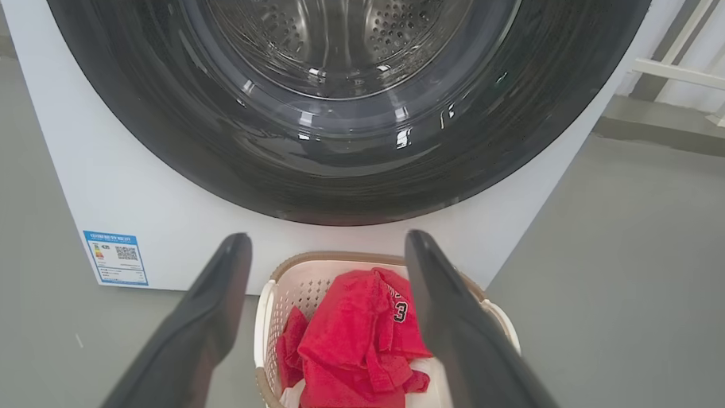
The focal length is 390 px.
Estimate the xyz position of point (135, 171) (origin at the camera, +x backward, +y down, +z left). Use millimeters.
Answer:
(-414, -36, 256)

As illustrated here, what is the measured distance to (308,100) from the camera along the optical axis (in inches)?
16.32

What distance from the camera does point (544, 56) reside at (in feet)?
1.117

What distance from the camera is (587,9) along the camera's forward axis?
0.313 m

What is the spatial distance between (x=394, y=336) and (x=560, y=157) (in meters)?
0.292

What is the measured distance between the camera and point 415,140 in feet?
1.302

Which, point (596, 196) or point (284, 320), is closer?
point (284, 320)

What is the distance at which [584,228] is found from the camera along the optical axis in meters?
0.922

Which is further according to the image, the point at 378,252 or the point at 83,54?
the point at 378,252

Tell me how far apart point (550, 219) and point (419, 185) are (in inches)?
25.04

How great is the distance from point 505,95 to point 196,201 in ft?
1.168

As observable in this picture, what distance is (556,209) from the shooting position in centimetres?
96.0

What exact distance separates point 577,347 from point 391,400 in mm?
380

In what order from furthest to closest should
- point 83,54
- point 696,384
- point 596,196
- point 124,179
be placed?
1. point 596,196
2. point 696,384
3. point 124,179
4. point 83,54

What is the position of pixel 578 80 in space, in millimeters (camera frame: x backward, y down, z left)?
(-348, -109, -190)

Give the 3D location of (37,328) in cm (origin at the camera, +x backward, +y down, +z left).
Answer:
(-49.9, 17.6, 45.0)

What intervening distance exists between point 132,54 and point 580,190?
1.069 m

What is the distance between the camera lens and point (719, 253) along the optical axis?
3.126 feet

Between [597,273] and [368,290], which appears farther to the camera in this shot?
[597,273]

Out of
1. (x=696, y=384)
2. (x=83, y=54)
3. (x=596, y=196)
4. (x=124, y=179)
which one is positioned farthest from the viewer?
(x=596, y=196)

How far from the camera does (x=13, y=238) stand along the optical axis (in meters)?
0.587

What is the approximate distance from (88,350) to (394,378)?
0.407 m

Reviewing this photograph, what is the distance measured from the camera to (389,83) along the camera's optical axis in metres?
0.411
